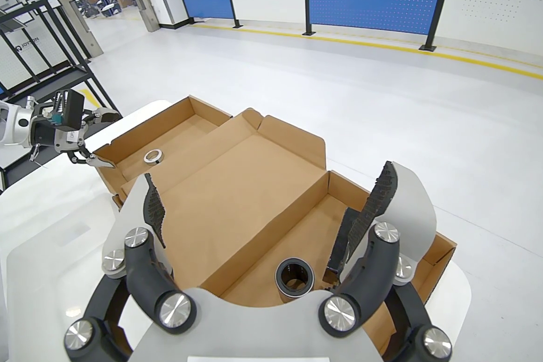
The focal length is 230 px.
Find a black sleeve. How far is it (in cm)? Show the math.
Position in the image: (293, 276)
Opposite edges: (277, 286), (311, 268)
Apparent size = √((311 − 277)² + (286 − 268)²) = 38 px
Physical size ≈ 4.9 cm
Distance = focal length × physical size / apparent size = 230 × 4.9 / 38 = 29.7 cm
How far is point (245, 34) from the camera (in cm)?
323.3
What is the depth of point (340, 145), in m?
1.456
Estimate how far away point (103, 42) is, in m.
4.230
